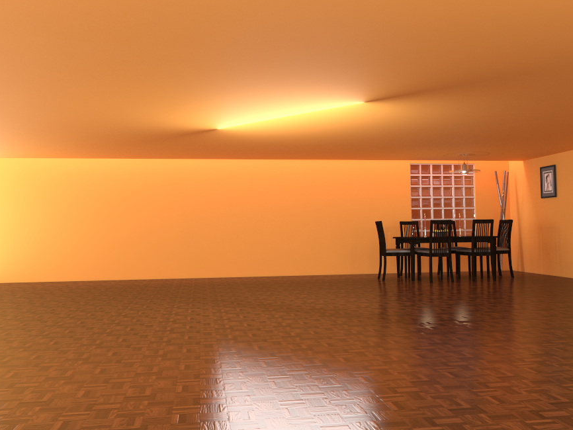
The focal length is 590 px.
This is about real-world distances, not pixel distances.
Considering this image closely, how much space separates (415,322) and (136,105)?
276 cm

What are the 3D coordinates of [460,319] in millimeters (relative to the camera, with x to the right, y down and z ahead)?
(1317, 795, 4461)

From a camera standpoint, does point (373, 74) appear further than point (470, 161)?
No

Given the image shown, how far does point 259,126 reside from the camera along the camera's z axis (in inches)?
225

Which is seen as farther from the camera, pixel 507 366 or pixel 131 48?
pixel 131 48

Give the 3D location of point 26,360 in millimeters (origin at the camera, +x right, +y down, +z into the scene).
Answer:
(-1423, 799, 3243)

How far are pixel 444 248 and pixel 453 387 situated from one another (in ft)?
19.8

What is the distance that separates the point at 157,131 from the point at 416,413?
443 cm

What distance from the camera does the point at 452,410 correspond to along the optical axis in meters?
2.26

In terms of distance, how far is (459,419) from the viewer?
2.16m

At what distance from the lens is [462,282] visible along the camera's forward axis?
292 inches

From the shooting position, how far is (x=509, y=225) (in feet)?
26.8

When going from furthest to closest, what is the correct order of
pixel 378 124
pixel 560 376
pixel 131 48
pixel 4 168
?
pixel 4 168, pixel 378 124, pixel 131 48, pixel 560 376

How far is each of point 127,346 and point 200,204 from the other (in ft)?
17.2

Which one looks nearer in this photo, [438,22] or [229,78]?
[438,22]

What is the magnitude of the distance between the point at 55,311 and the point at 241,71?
2.93 meters

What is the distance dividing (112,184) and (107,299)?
284cm

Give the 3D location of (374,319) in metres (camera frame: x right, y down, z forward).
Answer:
(0.67, 0.80, 4.52)

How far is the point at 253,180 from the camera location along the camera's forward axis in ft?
29.0

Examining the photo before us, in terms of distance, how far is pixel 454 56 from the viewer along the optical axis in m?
3.46

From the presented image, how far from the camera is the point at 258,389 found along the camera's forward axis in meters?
2.60

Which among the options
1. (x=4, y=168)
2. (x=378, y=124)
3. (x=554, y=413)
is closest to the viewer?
(x=554, y=413)

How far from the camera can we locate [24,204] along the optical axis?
8361 mm
